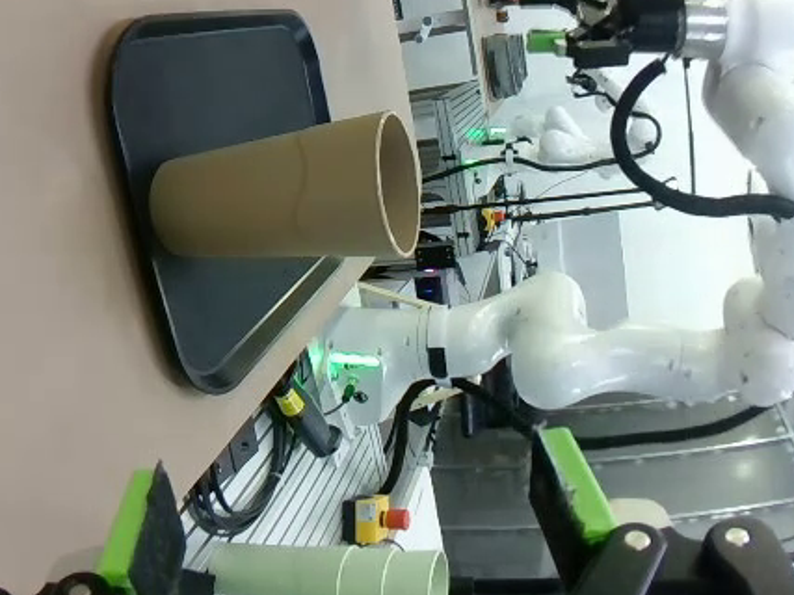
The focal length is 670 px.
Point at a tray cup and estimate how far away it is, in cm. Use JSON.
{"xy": [281, 198], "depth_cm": 37.7}
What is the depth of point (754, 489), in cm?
343.4
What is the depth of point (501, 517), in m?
3.04
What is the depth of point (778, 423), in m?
3.80
